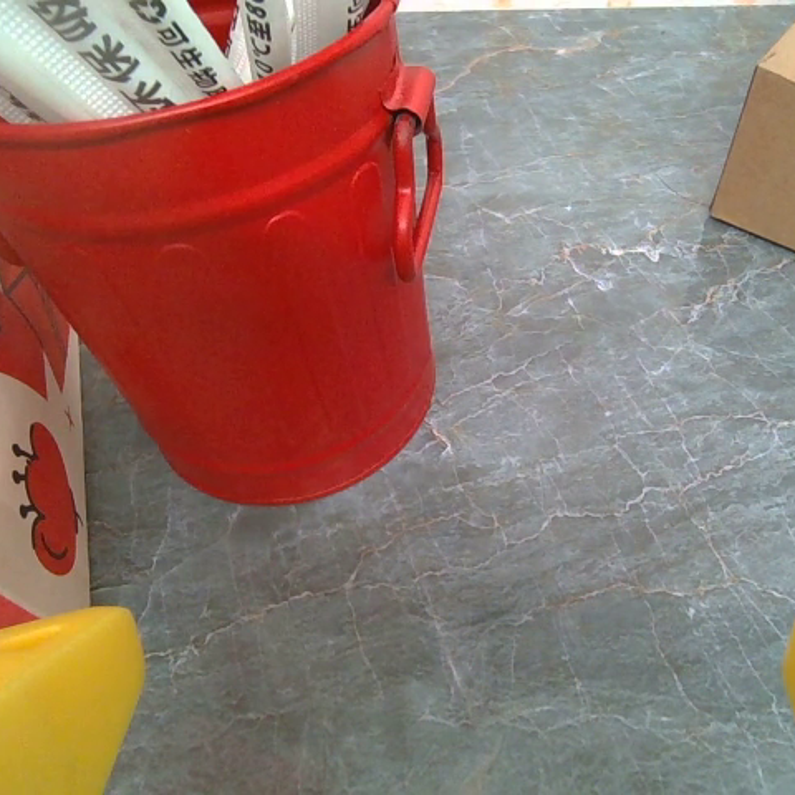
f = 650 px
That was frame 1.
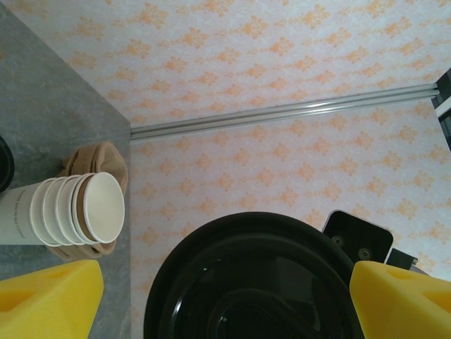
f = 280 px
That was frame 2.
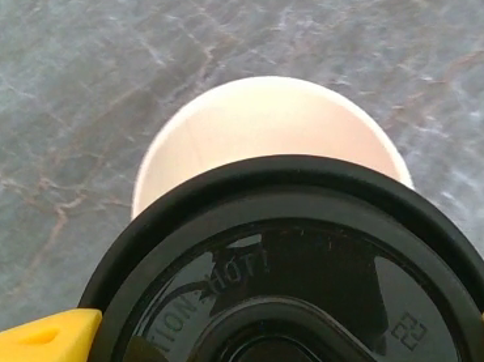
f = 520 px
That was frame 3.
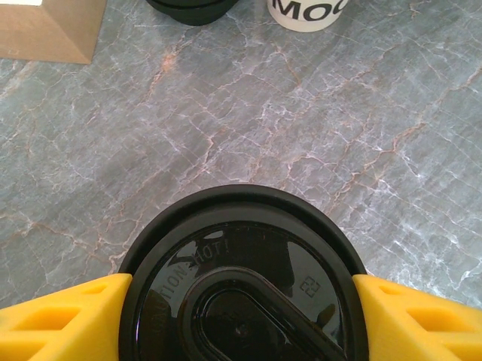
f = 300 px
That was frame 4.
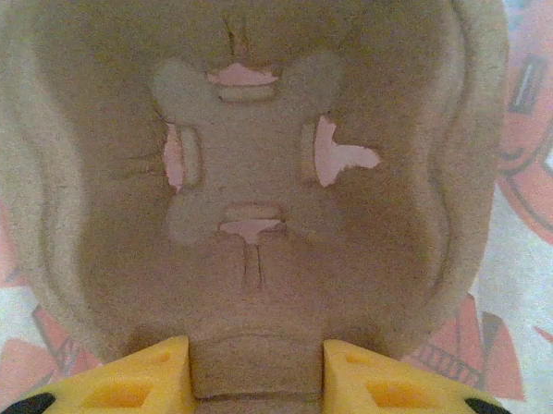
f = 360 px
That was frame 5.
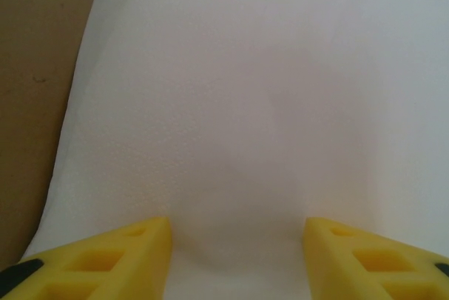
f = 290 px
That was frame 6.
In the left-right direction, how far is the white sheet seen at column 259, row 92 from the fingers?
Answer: right 0.6 centimeters
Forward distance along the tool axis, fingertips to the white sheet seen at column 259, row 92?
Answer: 1.4 centimeters
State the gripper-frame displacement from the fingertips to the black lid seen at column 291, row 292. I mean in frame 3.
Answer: right 0.0 centimeters, up 1.2 centimeters, back 0.1 centimeters
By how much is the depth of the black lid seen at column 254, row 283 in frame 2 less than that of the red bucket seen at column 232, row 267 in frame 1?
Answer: 2.2 centimeters
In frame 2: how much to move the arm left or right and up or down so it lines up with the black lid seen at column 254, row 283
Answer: right 1.0 centimeters, down 0.6 centimeters
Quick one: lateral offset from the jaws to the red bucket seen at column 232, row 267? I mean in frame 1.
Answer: left 4.2 centimeters
